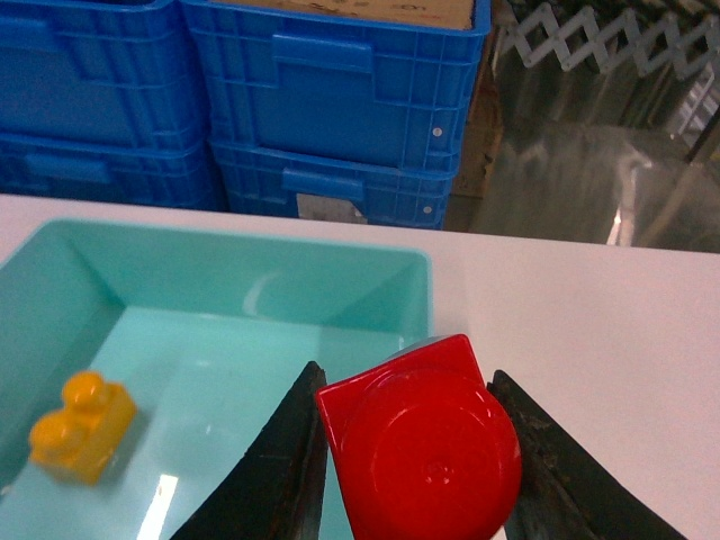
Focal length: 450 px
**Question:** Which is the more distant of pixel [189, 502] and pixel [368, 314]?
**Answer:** Pixel [368, 314].

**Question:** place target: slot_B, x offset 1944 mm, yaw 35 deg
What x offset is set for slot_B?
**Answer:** 1944 mm

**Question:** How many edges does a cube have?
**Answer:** A cube has 12 edges.

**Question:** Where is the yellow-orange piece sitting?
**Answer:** Inside the teal bin

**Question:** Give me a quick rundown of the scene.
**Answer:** A black gripper is holding a red block over a pale table, with an open teal bin on the left that has a yellow-orange block in it. Blue plastic crates are stacked behind the table, and a grey zigzag lattice shows at the upper right.

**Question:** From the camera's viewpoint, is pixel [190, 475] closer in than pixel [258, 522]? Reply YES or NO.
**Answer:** NO.

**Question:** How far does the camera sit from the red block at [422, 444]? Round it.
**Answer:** 3 in.

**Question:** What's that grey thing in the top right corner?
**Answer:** A zigzag, accordion-style metal lattice

